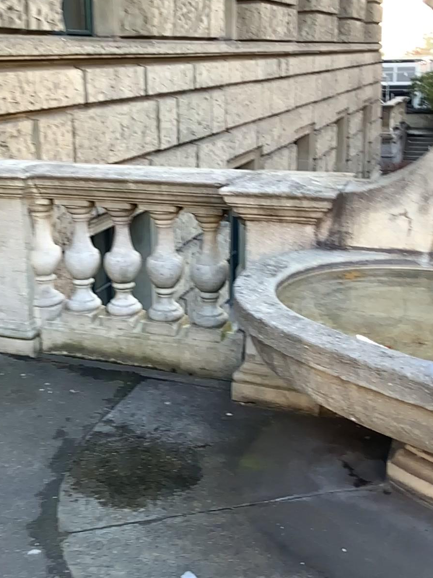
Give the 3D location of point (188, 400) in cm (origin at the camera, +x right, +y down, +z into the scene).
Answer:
(-14, 54, 384)

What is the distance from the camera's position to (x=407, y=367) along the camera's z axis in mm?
2219

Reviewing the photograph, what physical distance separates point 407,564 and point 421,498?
39 centimetres

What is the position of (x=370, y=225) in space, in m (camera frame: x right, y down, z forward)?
(0.68, -0.28, 3.45)

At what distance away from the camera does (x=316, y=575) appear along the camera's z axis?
8.57ft

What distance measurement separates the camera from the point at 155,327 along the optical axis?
13.6ft

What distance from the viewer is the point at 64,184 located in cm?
404

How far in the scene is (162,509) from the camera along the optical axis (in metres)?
2.93

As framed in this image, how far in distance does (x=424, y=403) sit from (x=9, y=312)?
9.04 feet

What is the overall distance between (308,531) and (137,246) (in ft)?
6.03

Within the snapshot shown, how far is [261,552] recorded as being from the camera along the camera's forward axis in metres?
2.71

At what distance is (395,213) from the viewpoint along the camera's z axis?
11.1 feet

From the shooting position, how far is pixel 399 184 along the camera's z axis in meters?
3.37

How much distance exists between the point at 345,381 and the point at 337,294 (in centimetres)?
140

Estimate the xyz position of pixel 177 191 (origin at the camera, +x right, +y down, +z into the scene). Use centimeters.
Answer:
(-20, -48, 384)

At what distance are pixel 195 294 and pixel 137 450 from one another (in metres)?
1.00

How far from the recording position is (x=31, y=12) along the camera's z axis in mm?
4783
